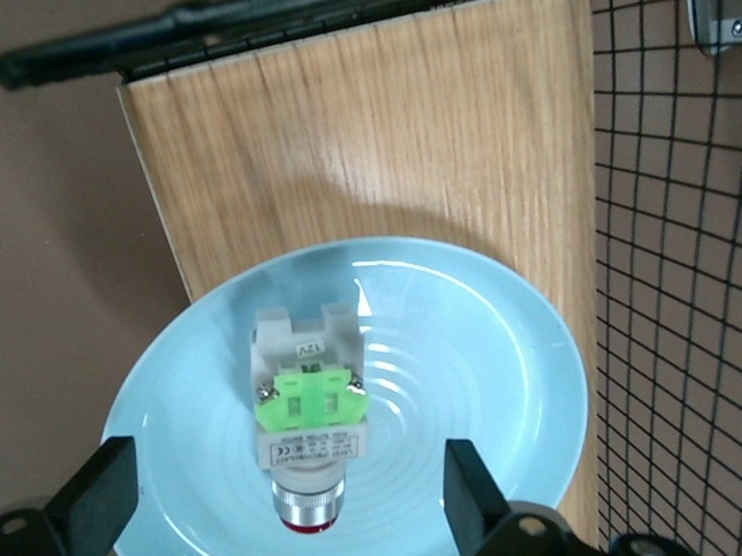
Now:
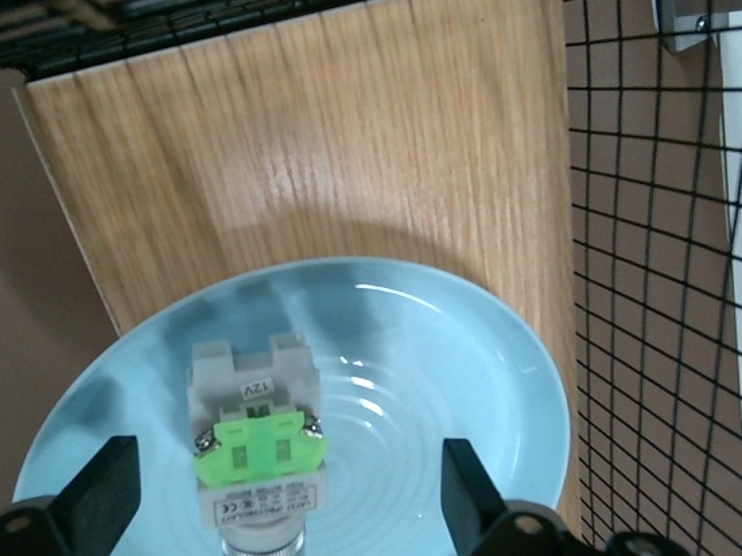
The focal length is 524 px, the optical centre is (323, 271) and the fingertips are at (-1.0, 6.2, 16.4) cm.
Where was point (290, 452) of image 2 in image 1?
[337, 405]
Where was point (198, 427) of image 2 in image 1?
[259, 379]
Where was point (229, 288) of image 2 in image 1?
[287, 262]
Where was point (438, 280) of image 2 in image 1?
[471, 262]
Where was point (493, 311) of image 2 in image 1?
[521, 292]
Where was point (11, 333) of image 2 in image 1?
[74, 307]
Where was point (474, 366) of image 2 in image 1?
[501, 342]
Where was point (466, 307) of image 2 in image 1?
[496, 287]
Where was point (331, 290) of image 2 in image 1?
[376, 266]
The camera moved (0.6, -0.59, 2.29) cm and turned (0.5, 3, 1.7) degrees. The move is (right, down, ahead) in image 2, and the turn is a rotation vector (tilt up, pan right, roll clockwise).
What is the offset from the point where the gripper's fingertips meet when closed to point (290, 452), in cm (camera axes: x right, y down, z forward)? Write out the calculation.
Match in image 1: (337, 405)
Lens distortion: small
With the camera's turn undone = (337, 405) rotated by (-0.5, -3, -1.7) degrees = (314, 410)
Disparity in y = 410 - 452 = -42 px
Pixels from centre = 410 - 271 = 139 px
Depth = (focal length · move down - pixels from centre · move ahead) / disparity = (524 · (-0.59) - 139 · 2.29) / (-42) = (-309.16 - 318.31) / (-42) = -627.47 / (-42) = 14.9 cm
Right of the camera = (x - centre x) · depth / focal length = (290 - 323) · 14.9 / 524 = -0.9 cm
Down from the camera = (y - centre y) · depth / focal length = (452 - 271) · 14.9 / 524 = 5.1 cm
From the fingertips = (right, down, depth) - fingertips = (-0.9, 5.1, 14.9) - (-1.0, 6.2, 16.4) = (0.1, -1.1, -1.5) cm
Would the fingertips close on that exact spot? maybe
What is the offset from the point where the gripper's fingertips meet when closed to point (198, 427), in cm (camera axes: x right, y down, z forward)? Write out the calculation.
Match in image 1: (259, 379)
Lens distortion: small
With the camera's turn undone = (259, 379) rotated by (-0.5, -3, -1.7) degrees = (234, 387)
Disparity in y = 387 - 427 = -40 px
Pixels from centre = 387 - 271 = 116 px
Depth = (focal length · move down - pixels from centre · move ahead) / disparity = (524 · (-0.59) - 116 · 2.29) / (-40) = (-309.16 - 265.64) / (-40) = -574.8 / (-40) = 14.4 cm
Right of the camera = (x - centre x) · depth / focal length = (198 - 323) · 14.4 / 524 = -3.4 cm
Down from the camera = (y - centre y) · depth / focal length = (427 - 271) · 14.4 / 524 = 4.3 cm
From the fingertips = (right, down, depth) - fingertips = (-3.4, 4.3, 14.4) - (-1.0, 6.2, 16.4) = (-2.4, -1.9, -2.0) cm
Would the fingertips close on that exact spot? no
